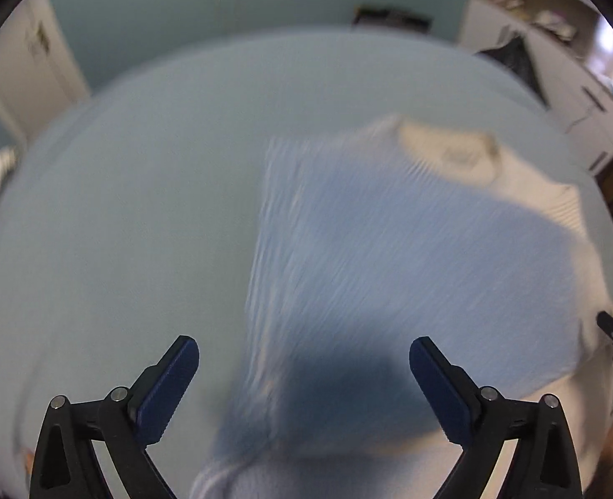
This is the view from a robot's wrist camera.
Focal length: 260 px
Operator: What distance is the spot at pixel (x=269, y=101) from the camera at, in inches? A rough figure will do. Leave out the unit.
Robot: 14
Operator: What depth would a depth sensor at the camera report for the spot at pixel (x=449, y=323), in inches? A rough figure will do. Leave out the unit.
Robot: 8
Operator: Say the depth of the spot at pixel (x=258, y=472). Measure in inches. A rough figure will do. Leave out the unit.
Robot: 6
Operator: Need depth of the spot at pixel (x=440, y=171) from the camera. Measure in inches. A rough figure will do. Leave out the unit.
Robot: 12
